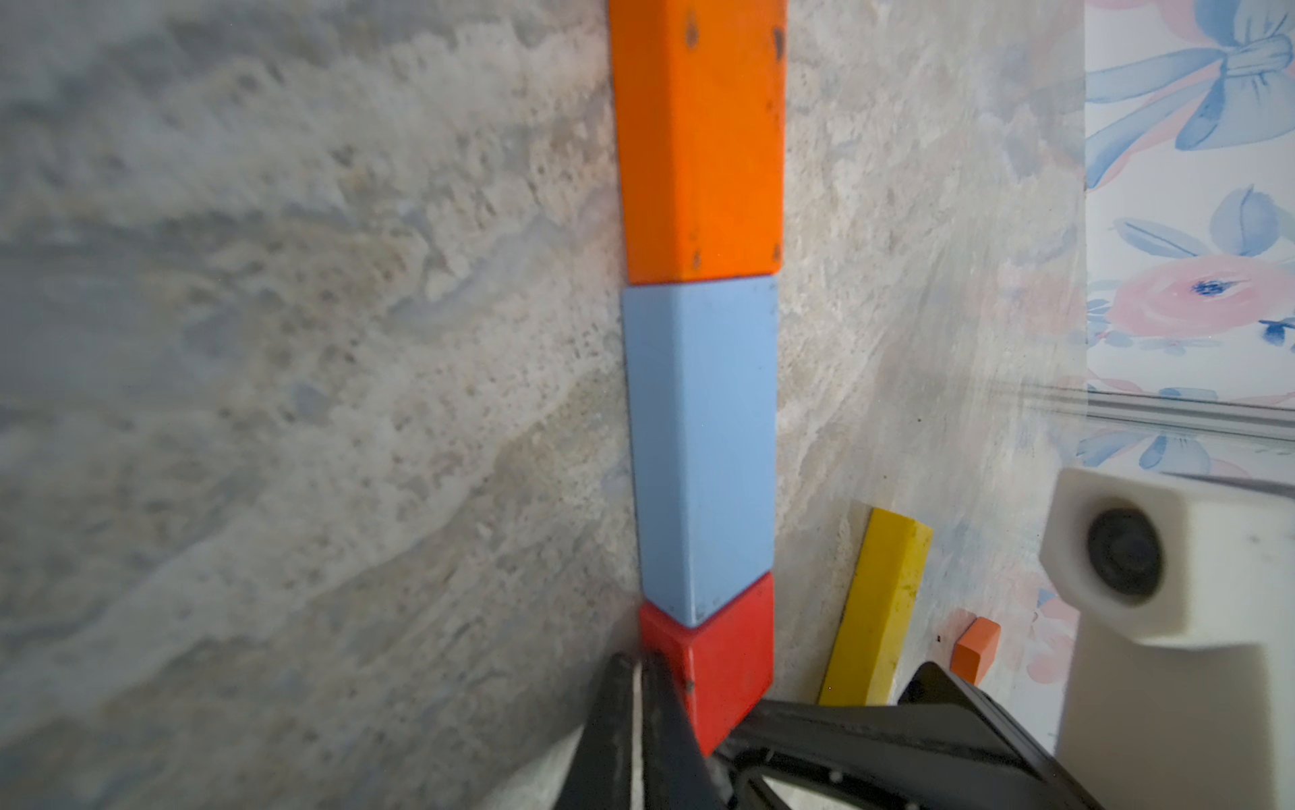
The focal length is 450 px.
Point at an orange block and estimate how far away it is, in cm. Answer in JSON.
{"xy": [699, 55], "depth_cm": 6.7}
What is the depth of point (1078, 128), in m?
0.309
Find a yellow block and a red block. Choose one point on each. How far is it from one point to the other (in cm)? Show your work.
Yellow block: pixel (897, 541), depth ≈ 16.7 cm
Red block: pixel (722, 656), depth ≈ 9.4 cm
Difference across the image ≈ 7.8 cm
Depth difference = 16.7 - 9.4 = 7.3 cm
Total distance = sqrt(difference across the image^2 + depth difference^2) = sqrt(7.8^2 + 7.3^2) = 10.7 cm
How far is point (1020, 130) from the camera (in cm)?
22.4
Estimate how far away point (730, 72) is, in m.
0.071
